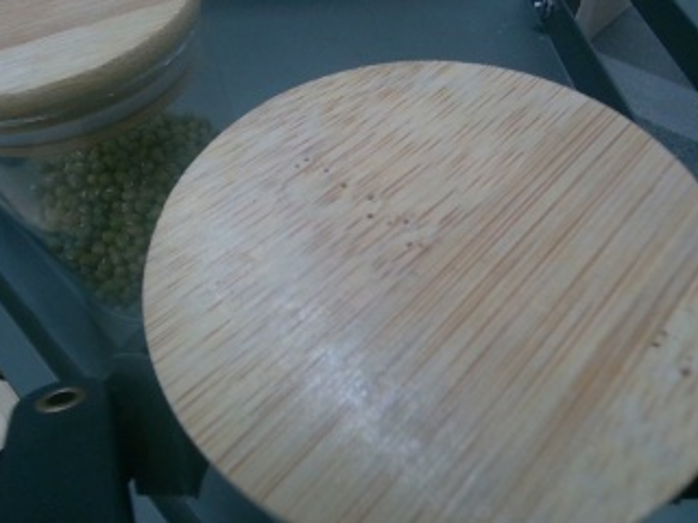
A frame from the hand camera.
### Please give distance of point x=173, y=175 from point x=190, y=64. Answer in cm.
2.5 cm

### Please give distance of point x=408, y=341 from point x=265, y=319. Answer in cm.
2.0 cm

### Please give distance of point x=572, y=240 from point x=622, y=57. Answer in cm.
165.0 cm

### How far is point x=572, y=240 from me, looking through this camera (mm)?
71 mm

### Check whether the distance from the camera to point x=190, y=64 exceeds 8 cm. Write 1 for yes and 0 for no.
1

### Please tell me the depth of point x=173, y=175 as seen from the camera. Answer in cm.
11.0 cm

